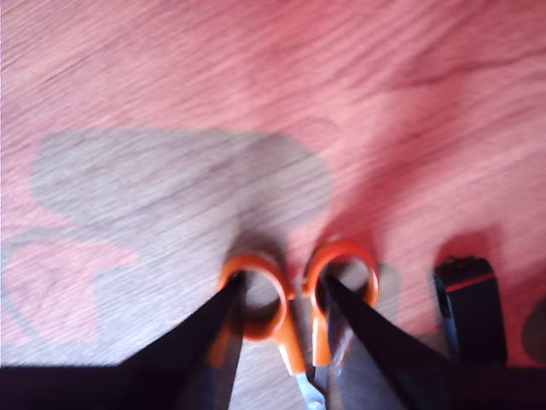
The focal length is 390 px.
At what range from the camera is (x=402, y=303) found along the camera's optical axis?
14.4 cm

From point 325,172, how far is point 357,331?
5.2 centimetres

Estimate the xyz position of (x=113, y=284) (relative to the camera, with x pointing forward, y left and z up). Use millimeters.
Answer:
(133, 56, -27)

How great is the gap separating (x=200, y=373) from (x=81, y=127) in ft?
0.256

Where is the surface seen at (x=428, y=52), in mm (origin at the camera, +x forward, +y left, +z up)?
(113, -44, 44)

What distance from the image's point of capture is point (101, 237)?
0.417 feet

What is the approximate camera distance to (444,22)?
11.1 cm

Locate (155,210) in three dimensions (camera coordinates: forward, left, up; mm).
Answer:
(125, 39, -2)

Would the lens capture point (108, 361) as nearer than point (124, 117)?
No

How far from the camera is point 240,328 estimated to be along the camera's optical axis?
118 mm

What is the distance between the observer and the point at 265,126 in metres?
0.118

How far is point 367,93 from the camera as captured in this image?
0.381ft

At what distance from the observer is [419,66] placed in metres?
0.115

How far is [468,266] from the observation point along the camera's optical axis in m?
0.132

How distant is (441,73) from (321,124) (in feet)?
0.125

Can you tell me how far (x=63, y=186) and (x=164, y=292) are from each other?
47 mm

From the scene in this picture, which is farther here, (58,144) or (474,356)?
(474,356)

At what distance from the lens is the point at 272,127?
11.8cm

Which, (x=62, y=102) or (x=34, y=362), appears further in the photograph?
(x=34, y=362)
